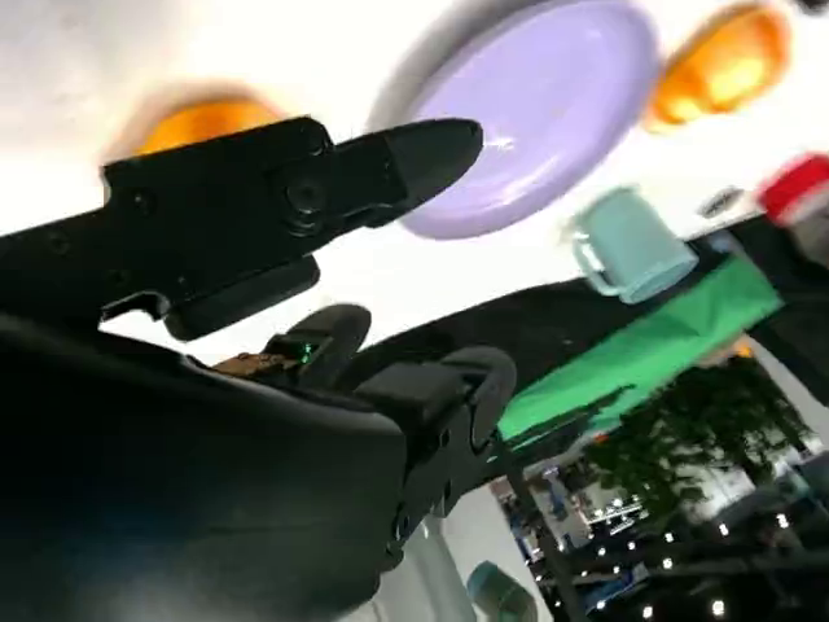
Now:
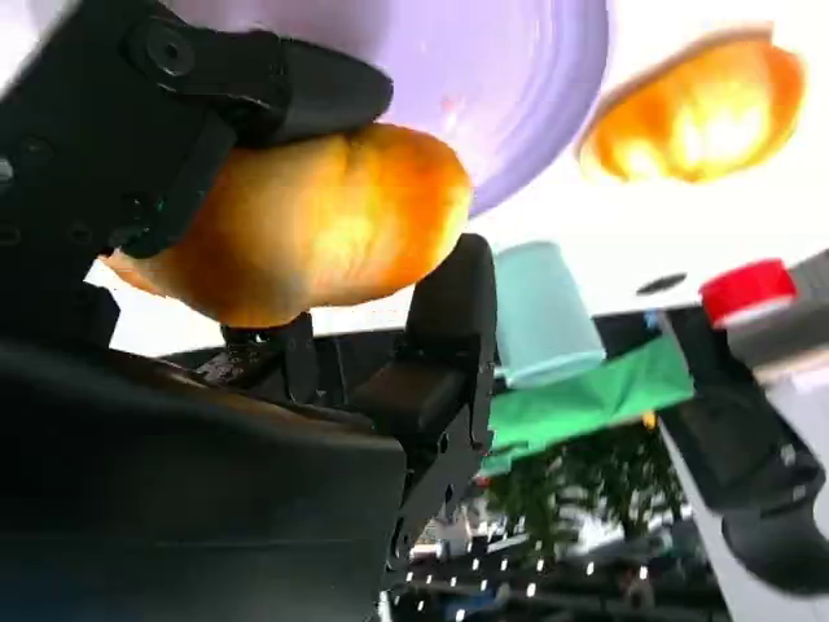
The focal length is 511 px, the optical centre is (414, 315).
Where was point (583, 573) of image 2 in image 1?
[718, 536]
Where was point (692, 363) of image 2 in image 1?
[769, 275]
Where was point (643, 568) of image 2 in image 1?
[780, 516]
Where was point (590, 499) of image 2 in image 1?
[703, 452]
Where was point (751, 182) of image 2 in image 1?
[772, 99]
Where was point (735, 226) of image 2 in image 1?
[770, 136]
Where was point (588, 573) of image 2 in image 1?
[724, 535]
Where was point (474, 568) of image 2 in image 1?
[601, 554]
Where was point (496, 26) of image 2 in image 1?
[588, 57]
